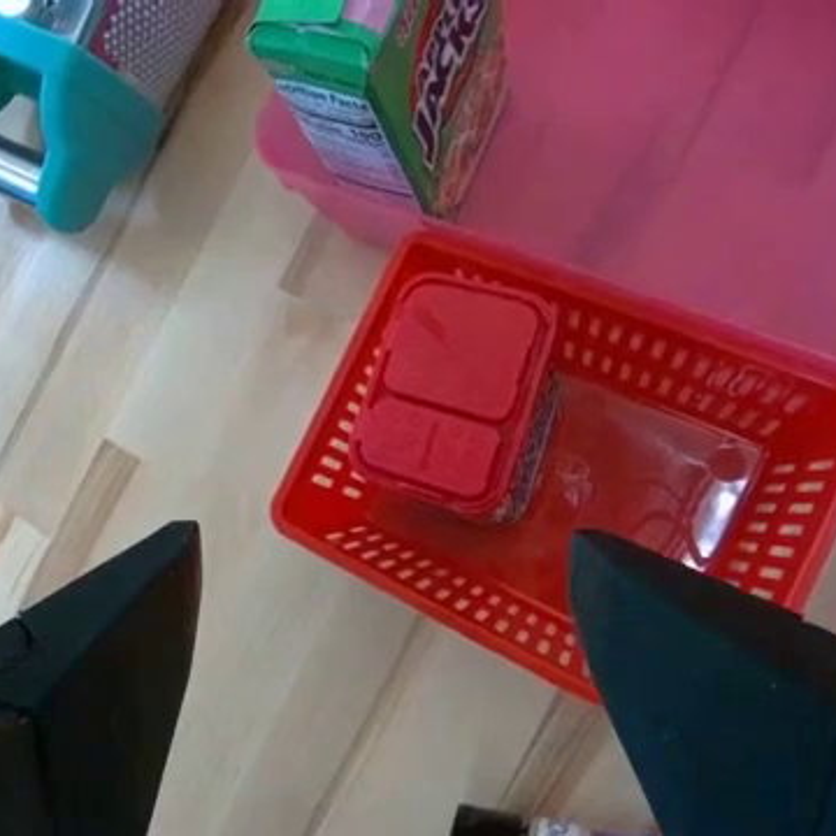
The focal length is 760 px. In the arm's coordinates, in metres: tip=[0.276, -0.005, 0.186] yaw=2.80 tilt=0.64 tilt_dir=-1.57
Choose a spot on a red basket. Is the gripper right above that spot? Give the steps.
Red basket: pixel (479, 577)
Spot straight below the gripper: (463, 591)
Error right in the picture ≈ 0.004 m
Error up in the picture ≈ 0.007 m
Picture right, in the arm's axes = (cos(yaw), sin(yaw)) = (cos(2.80), sin(2.80)) = (-0.942, 0.335)
Picture up, in the arm's axes = (-sin(yaw), cos(yaw)) = (-0.335, -0.942)
Move = error right × picture right + error up × picture up = 0.004 × (-0.942, 0.335) + 0.007 × (-0.335, -0.942) = (-0.006, -0.005) m
New position = tip + move = (0.276, -0.005) + (-0.006, -0.005) = (0.270, -0.010) m
Distance to move = √((-0.006)² + (-0.005)²) = 0.008 m
Lined up (within 0.02 m)? 0.008 < 0.02, so yes
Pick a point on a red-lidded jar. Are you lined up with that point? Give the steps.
Red-lidded jar: pixel (463, 393)
Spot straight below the gripper: (463, 591)
Error right in the picture ≈ 0.007 m
Error up in the picture ≈ 0.053 m
Picture right, in the arm's axes = (cos(yaw), sin(yaw)) = (cos(2.80), sin(2.80)) = (-0.942, 0.335)
Picture up, in the arm's axes = (-sin(yaw), cos(yaw)) = (-0.335, -0.942)
Move = error right × picture right + error up × picture up = 0.007 × (-0.942, 0.335) + 0.053 × (-0.335, -0.942) = (-0.024, -0.048) m
New position = tip + move = (0.276, -0.005) + (-0.024, -0.048) = (0.252, -0.053) m
Distance to move = √((-0.024)² + (-0.048)²) = 0.054 m
Lined up (within 0.02 m)? 0.054 ≥ 0.02, so no
